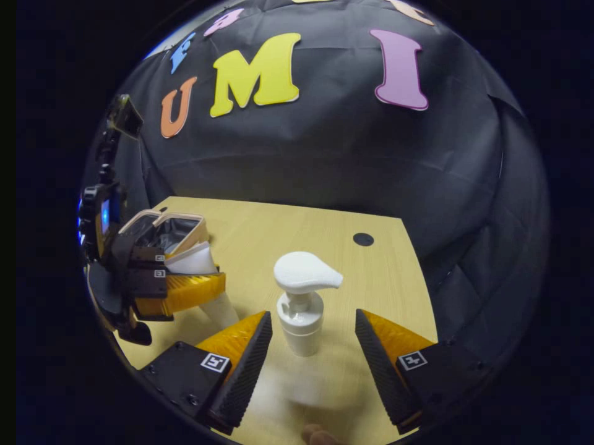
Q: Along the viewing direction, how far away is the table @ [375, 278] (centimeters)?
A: 38.5 cm
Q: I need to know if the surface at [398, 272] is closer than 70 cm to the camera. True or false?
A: true
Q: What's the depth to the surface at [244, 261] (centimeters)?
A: 45.9 cm
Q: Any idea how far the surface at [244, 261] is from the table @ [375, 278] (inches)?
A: 11.7 in
